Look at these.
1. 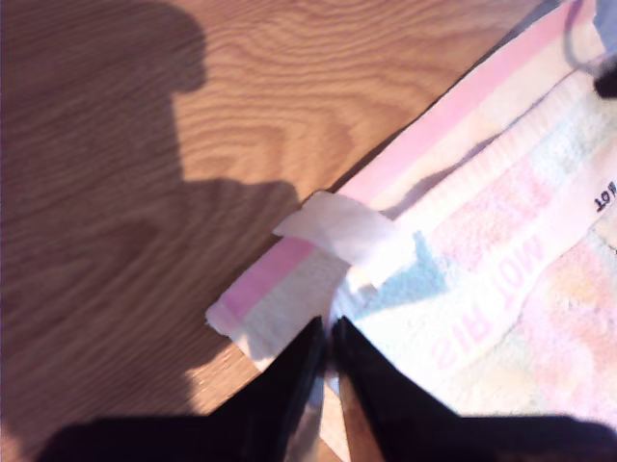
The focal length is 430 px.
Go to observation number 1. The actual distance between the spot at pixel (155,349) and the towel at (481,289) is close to 0.136 metres.
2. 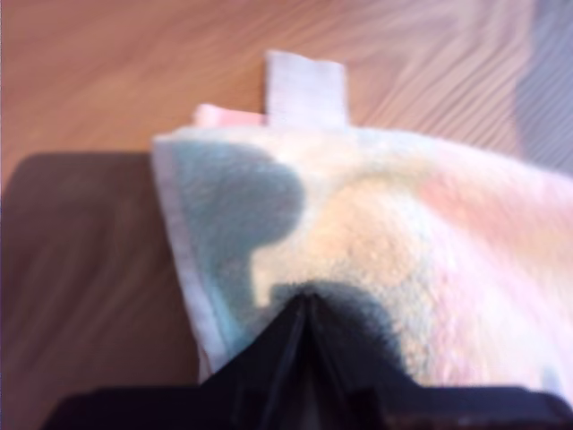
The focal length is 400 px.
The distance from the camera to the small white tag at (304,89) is 0.154 metres.
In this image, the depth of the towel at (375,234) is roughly 0.135 metres.
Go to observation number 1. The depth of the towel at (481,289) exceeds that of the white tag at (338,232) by 0.033 metres.
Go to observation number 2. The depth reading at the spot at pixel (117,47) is 0.145 metres.
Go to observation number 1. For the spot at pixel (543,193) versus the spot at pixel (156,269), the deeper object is the spot at pixel (543,193).
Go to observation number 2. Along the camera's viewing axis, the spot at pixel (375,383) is 0.079 metres out.
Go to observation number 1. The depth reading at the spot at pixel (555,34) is 0.213 metres.
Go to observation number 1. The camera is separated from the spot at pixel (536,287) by 0.204 metres.
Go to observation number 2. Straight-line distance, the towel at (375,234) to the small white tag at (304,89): 0.062 metres.
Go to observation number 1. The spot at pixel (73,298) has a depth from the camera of 0.154 metres.
